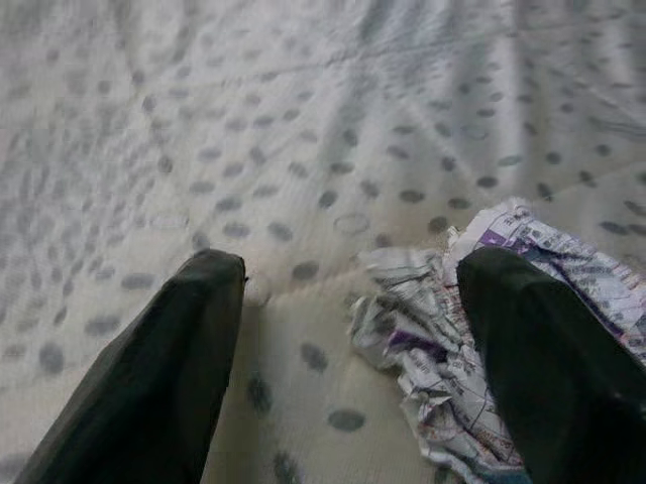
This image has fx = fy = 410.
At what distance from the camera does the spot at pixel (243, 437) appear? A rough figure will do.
The camera is 8 cm from the spot at pixel (243, 437).

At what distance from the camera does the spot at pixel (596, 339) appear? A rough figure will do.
The camera is 6 cm from the spot at pixel (596, 339).

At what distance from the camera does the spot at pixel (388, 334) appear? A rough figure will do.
The camera is 10 cm from the spot at pixel (388, 334).

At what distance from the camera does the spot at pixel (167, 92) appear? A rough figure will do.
The camera is 15 cm from the spot at pixel (167, 92).

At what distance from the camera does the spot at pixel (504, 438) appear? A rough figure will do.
The camera is 8 cm from the spot at pixel (504, 438).

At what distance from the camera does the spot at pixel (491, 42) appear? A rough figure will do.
The camera is 19 cm from the spot at pixel (491, 42).

